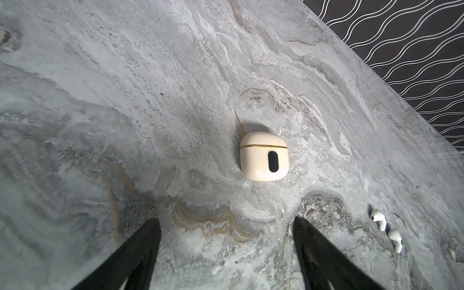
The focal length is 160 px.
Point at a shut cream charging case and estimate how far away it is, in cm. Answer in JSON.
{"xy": [263, 156], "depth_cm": 15.2}
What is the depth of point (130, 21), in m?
0.15
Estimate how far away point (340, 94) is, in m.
0.28
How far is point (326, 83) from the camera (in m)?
0.27
